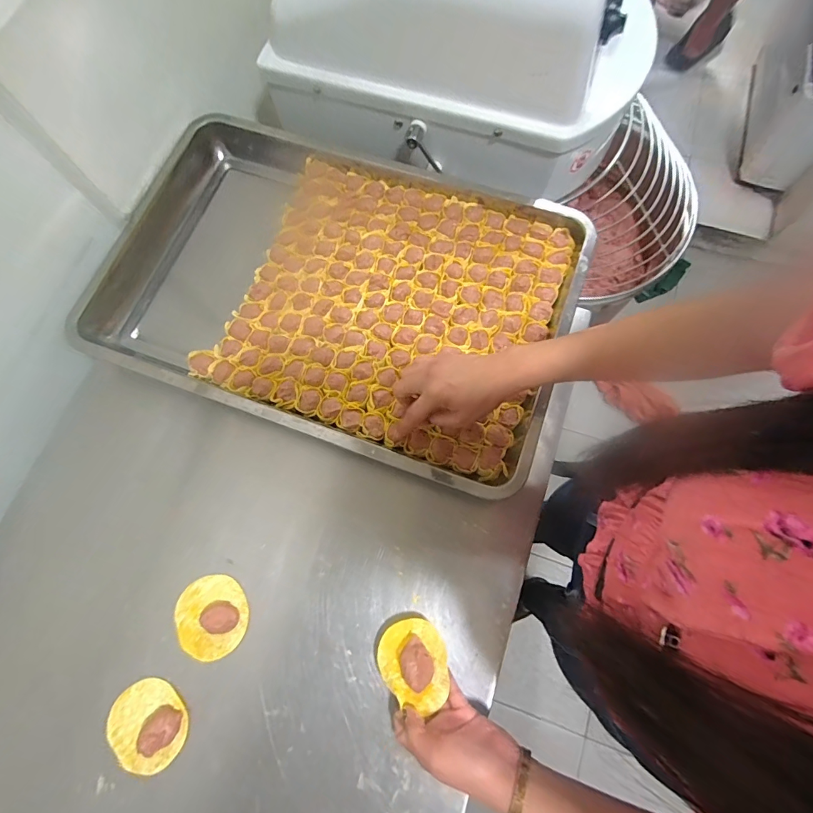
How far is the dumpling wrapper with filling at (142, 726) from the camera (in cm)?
43.0
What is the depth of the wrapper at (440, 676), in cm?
41.9
